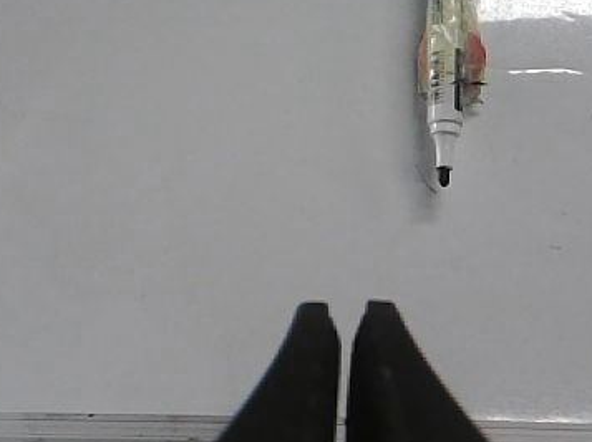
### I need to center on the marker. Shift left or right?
right

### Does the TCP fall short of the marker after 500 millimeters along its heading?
no

